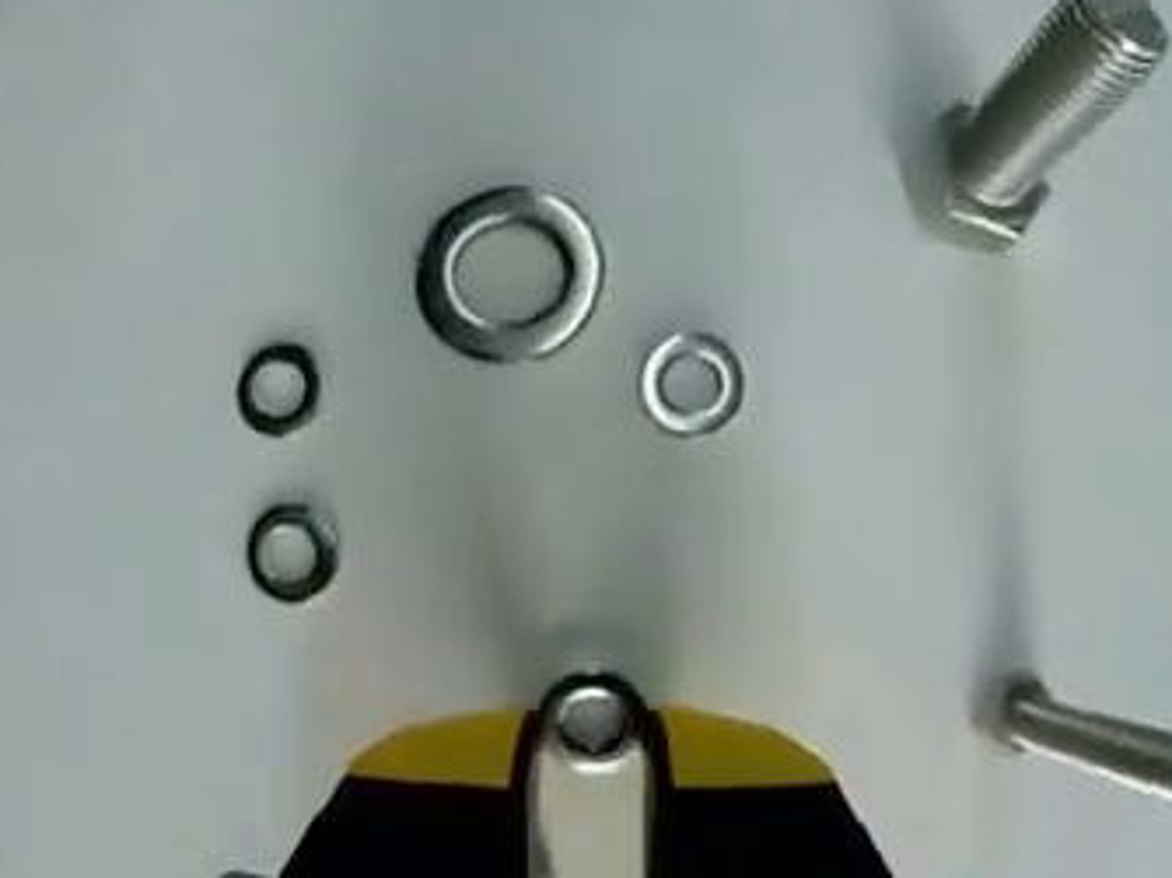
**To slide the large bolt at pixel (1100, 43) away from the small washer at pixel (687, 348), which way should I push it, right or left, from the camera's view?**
right

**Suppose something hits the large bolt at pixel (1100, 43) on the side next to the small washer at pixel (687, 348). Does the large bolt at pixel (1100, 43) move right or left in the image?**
right

